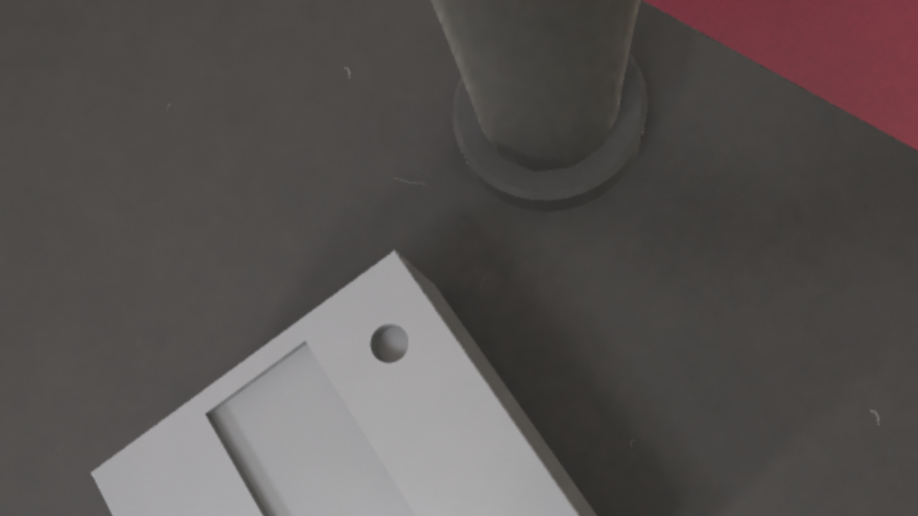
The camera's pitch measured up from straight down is 17°.
